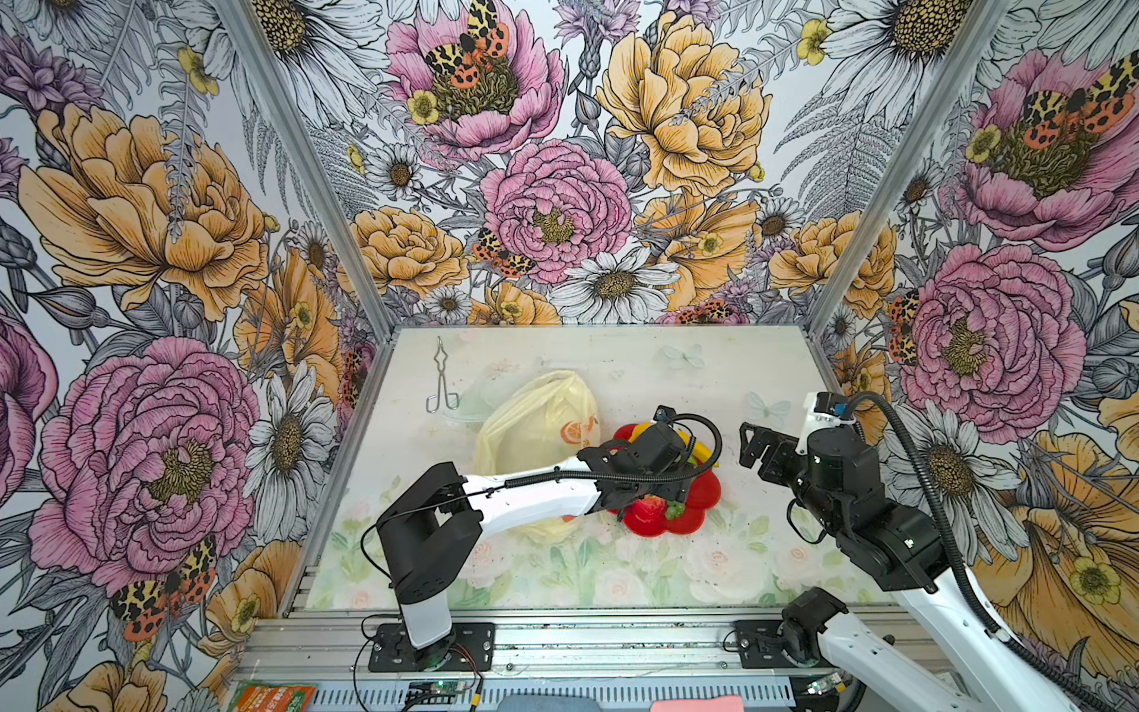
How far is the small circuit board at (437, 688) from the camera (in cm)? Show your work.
Endpoints: (406, 688), (468, 688)
True size ≈ 10.4 cm
Size in the image = 468 − 406 = 62 px
Focal length ≈ 450 px
Depth = focal length × true size / size in the image = 450 × 10.4 / 62 = 75.5 cm
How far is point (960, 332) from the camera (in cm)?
80.0
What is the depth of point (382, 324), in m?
1.236
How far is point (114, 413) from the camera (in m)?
0.545
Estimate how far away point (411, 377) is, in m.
1.134
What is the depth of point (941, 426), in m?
0.845
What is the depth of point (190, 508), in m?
0.655
